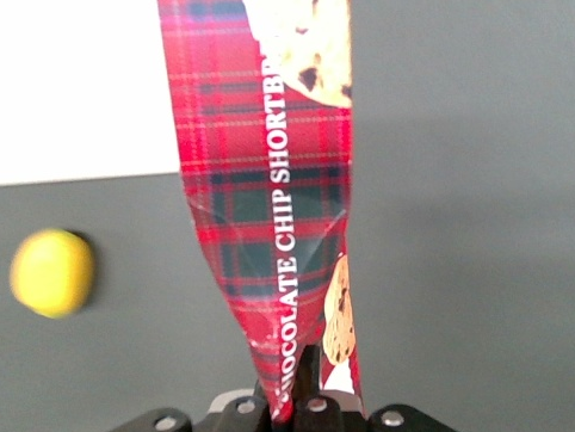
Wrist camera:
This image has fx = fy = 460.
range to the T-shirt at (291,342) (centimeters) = no T-shirt visible
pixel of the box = (277,173)
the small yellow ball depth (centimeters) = 43.9
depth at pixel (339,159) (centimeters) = 10.1
